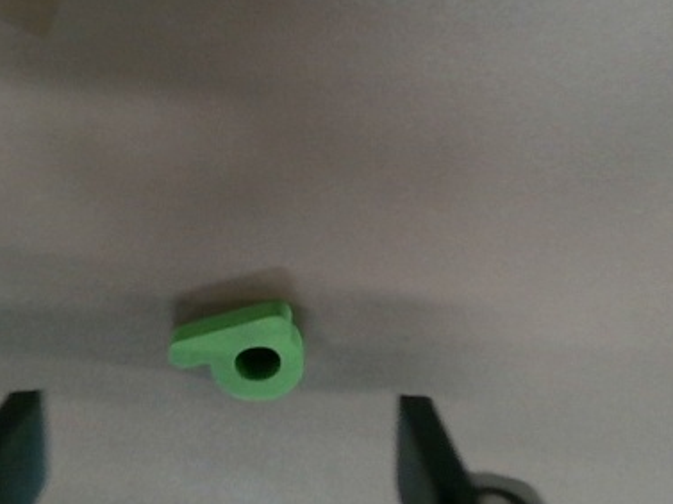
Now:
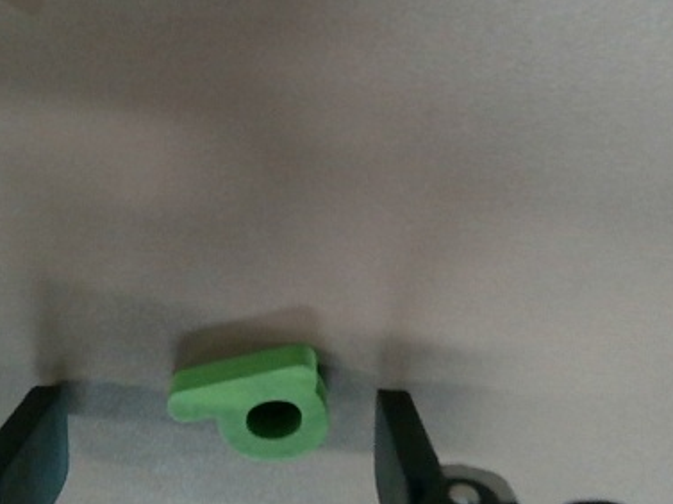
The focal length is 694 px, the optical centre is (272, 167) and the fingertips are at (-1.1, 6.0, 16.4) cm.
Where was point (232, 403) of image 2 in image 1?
[222, 350]
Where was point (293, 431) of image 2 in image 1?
[274, 373]
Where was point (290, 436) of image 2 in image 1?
[272, 378]
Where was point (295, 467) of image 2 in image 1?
[280, 407]
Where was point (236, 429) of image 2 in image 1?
[227, 373]
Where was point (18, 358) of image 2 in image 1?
[46, 319]
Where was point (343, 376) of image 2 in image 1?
[318, 324]
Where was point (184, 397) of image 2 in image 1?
[182, 346]
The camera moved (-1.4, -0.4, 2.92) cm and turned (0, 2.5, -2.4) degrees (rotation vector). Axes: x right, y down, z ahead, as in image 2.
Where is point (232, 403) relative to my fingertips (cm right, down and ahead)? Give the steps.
Same point in image 1: (222, 350)
Lens distortion: small
With the camera's turn undone = (222, 350) rotated by (0, -2.5, 2.4) degrees = (184, 348)
Parallax in y = 348 - 403 = -55 px
Pixels from centre = 348 - 167 = 181 px
Depth = (focal length * move down - pixels from centre * move ahead) / parallax = (694 * (-0.4) - 181 * 2.92) / (-55) = (-277.6 - 528.52) / (-55) = -806.12 / (-55) = 14.7 cm
Right of the camera = (x - centre x) * depth / focal length = (232 - 272) * 14.7 / 694 = -0.8 cm
Down from the camera = (y - centre y) * depth / focal length = (403 - 167) * 14.7 / 694 = 5.0 cm
Offset = (right, down, depth) - fingertips = (-0.8, 5.0, 14.7) - (-1.1, 6.0, 16.4) = (0.3, -1.0, -1.7) cm
Would the fingertips close on that exact spot? maybe
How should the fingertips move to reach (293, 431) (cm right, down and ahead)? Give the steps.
Same point in image 1: (274, 373)
Lens distortion: small
With the camera's turn undone = (274, 373) rotated by (0, -2.5, 2.4) degrees = (235, 372)
Parallax in y = 372 - 431 = -59 px
Pixels from centre = 372 - 167 = 205 px
Depth = (focal length * move down - pixels from centre * move ahead) / parallax = (694 * (-0.4) - 205 * 2.92) / (-59) = (-277.6 - 598.6) / (-59) = -876.2 / (-59) = 14.9 cm
Right of the camera = (x - centre x) * depth / focal length = (293 - 272) * 14.9 / 694 = 0.5 cm
Down from the camera = (y - centre y) * depth / focal length = (431 - 167) * 14.9 / 694 = 5.7 cm
Offset = (right, down, depth) - fingertips = (0.5, 5.7, 14.9) - (-1.1, 6.0, 16.4) = (1.6, -0.3, -1.5) cm
Would the fingertips close on that exact spot? yes
